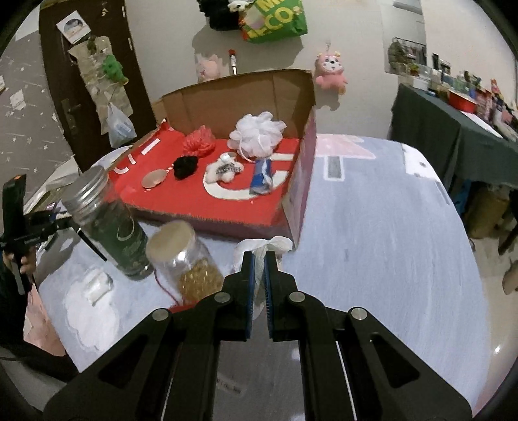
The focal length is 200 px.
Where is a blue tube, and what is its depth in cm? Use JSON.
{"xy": [262, 176], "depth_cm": 25.9}
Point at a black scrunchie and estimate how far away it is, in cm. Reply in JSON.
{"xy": [185, 167], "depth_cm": 31.1}
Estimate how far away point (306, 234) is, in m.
0.206
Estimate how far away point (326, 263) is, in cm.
17.6
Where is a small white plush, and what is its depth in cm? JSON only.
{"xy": [223, 170], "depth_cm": 29.5}
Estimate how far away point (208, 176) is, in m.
0.298
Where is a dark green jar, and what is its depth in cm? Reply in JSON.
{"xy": [110, 223], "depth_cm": 14.8}
